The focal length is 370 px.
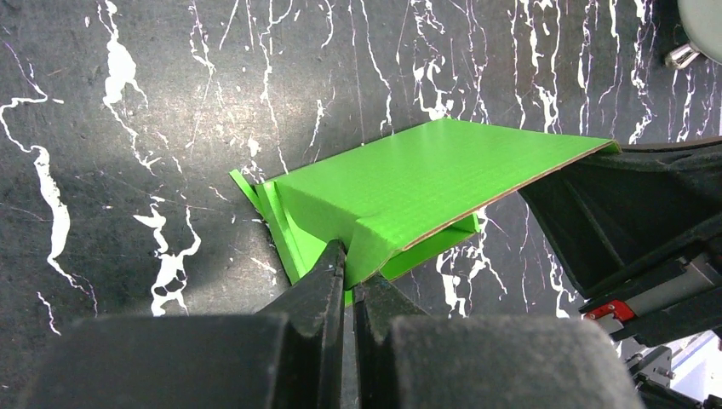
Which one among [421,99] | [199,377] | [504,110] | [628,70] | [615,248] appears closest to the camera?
[199,377]

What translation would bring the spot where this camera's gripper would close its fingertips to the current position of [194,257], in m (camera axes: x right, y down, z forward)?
(-0.081, 0.008, 0.041)

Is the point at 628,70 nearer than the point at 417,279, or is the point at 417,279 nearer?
the point at 417,279

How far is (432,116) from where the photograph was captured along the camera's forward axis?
259mm

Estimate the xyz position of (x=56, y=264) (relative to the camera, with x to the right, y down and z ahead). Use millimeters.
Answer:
(-133, 25, 162)

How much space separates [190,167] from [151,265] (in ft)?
0.170

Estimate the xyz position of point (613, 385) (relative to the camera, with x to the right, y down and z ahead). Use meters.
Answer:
(0.021, 0.014, 0.030)

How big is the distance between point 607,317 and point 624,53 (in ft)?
1.171

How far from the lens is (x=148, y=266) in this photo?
0.180m

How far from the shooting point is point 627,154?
14.6 cm

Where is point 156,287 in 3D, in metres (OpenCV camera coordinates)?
(-0.099, 0.040, 0.183)

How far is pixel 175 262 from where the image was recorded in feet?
0.610

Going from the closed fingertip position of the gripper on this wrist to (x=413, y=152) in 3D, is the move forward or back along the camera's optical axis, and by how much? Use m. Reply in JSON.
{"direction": "forward", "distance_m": 0.039}

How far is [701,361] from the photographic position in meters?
0.575

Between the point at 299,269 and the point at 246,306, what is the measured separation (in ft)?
0.129

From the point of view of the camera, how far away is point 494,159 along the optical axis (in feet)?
0.512

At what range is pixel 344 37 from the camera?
0.219 meters

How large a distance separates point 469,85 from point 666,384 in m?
0.489

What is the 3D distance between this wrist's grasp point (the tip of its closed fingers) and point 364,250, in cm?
3.6

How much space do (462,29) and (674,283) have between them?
21.2 cm

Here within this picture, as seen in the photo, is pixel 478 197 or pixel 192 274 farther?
pixel 192 274

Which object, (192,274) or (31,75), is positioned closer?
(31,75)

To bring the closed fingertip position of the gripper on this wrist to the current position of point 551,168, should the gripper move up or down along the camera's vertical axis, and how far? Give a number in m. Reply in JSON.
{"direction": "up", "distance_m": 0.033}

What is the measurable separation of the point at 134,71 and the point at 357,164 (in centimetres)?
11.3

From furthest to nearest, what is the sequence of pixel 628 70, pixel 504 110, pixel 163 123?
pixel 628 70 > pixel 504 110 > pixel 163 123

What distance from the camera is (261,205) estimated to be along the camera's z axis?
200 millimetres

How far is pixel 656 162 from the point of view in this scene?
129 mm
